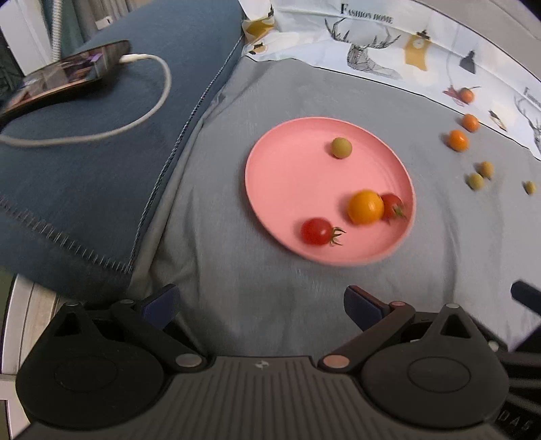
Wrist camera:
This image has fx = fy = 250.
Report the depth value at point (x=348, y=328).
[A] 8.7 inches [B] 15.5 inches
[A] 8.7 inches
In three-dimensional space, how far apart are point (x=293, y=174) and point (x=270, y=176)?
[A] 1.9 inches [B] 1.1 inches
[B] 1.1 inches
what is distance between point (x=126, y=215) and point (x=338, y=145)
[A] 21.1 inches [B] 45.9 inches [C] 9.7 inches
[C] 9.7 inches
How far from the camera would you say point (x=313, y=59) is?
[A] 16.4 inches [B] 25.1 inches
[A] 16.4 inches
